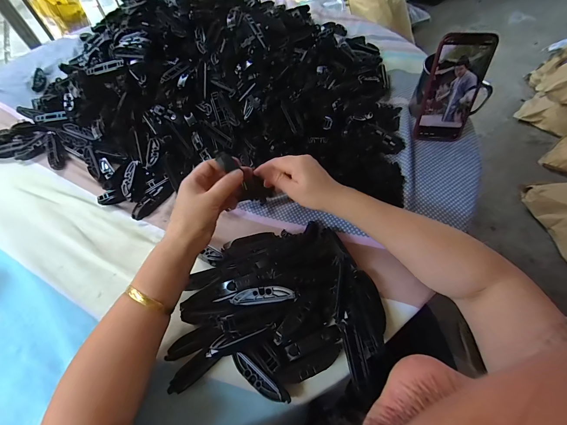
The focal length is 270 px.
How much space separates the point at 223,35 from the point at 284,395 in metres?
0.565

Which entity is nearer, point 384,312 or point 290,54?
point 384,312

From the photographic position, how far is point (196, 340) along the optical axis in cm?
32.1

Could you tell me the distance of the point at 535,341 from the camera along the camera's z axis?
0.253 m

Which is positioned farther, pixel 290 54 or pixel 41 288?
pixel 290 54

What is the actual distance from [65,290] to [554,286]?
155.2cm

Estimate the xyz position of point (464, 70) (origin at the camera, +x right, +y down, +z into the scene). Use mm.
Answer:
(277, -219, 418)

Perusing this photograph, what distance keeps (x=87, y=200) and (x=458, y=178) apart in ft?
1.996

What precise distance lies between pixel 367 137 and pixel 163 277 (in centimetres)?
37.2

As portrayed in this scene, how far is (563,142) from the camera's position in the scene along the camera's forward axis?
1.504m

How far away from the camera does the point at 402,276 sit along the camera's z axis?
35.4 cm

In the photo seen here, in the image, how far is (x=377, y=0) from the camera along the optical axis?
6.012 feet

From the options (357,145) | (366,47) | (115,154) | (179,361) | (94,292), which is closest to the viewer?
(179,361)

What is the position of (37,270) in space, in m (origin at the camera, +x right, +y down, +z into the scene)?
(-0.354, 0.083, 0.393)

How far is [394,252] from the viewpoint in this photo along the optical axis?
0.350 m

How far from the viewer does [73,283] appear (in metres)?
0.379

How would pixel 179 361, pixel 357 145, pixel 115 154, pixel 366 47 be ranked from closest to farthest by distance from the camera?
pixel 179 361
pixel 357 145
pixel 115 154
pixel 366 47

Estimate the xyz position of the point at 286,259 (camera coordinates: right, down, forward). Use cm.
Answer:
(0.4, 5.7, 32.5)

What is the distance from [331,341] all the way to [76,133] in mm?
569

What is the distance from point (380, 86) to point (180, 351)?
573 millimetres

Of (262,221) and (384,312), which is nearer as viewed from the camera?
(384,312)

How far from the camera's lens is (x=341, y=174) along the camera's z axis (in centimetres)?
43.5

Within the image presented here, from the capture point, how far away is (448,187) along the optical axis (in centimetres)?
42.5
